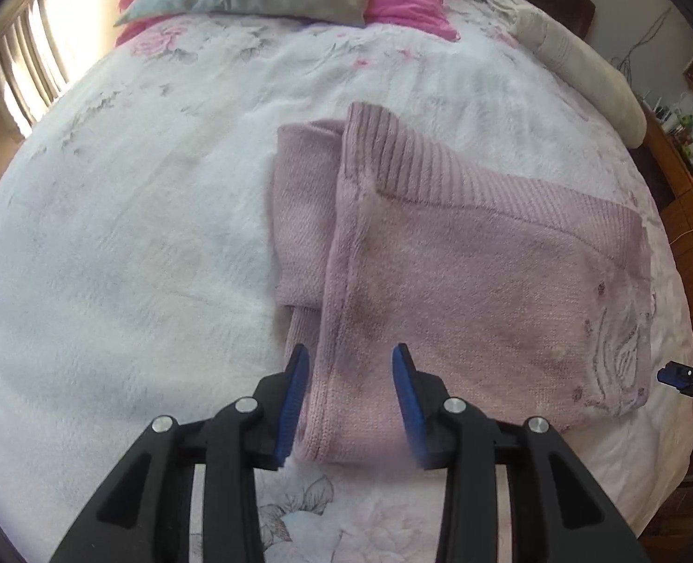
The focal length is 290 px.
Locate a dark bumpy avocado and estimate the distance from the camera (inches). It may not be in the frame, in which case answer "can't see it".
can't see it
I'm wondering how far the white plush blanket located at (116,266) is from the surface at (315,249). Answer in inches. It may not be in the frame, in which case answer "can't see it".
5.9
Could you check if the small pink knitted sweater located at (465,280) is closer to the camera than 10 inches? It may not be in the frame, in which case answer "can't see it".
yep
